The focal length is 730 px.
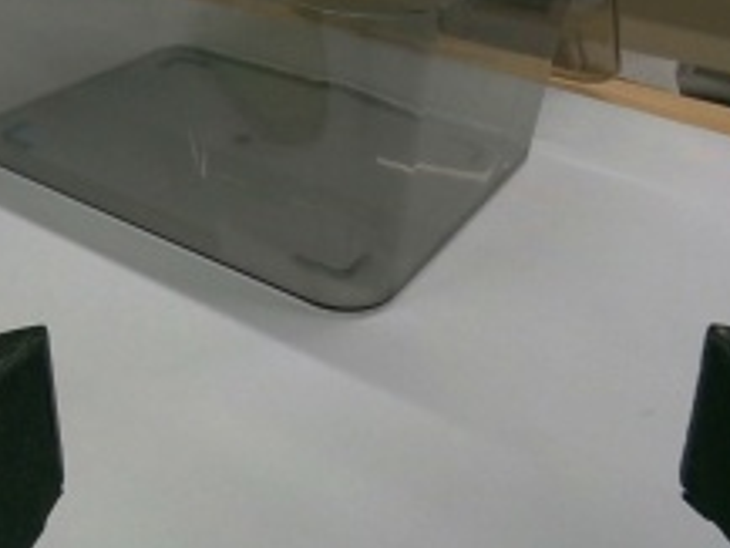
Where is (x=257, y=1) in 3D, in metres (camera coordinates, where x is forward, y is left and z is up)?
(0.199, 0.029, 0.073)

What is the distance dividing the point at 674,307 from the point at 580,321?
3.7cm

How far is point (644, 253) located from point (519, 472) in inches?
5.08

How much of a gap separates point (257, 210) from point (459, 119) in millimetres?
71

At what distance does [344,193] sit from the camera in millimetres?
217

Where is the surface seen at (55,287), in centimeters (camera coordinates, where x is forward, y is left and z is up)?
(24.4, 10.7, -0.5)

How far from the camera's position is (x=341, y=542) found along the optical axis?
0.571ft

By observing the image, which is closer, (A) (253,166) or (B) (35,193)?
(A) (253,166)

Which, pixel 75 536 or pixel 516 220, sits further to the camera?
pixel 516 220

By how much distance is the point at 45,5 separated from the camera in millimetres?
240

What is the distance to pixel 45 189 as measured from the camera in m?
0.294

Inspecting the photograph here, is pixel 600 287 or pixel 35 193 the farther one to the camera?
pixel 35 193

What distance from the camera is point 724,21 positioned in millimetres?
1293

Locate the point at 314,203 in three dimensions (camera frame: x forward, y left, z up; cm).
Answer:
(22.4, 1.6, 2.1)

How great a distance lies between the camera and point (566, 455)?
0.204 m

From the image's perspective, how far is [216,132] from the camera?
230 millimetres

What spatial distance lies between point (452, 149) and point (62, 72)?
139 mm

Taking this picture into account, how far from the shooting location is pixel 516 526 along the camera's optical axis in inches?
7.20

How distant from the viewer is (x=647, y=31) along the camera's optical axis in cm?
136.2

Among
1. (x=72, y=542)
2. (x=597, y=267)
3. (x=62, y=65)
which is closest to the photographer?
(x=72, y=542)

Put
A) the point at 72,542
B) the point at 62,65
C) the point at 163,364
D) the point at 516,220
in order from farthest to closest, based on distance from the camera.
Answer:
the point at 516,220 > the point at 62,65 > the point at 163,364 > the point at 72,542

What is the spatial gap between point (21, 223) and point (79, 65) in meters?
0.068

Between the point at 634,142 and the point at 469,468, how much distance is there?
234 mm
